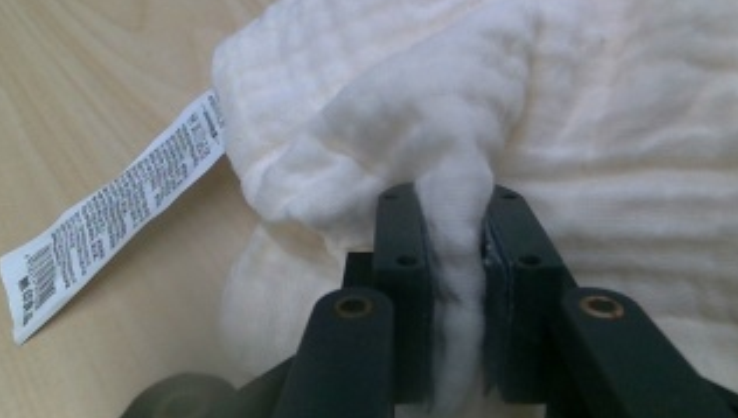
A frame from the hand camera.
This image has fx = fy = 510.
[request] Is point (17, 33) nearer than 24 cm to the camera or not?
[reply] yes
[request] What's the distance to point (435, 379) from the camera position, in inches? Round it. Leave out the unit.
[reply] 3
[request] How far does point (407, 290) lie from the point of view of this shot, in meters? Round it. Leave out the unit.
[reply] 0.07
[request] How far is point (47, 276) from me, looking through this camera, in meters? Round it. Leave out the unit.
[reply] 0.14
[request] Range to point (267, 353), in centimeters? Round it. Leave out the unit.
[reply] 9
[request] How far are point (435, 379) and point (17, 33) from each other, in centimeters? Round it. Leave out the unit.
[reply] 20
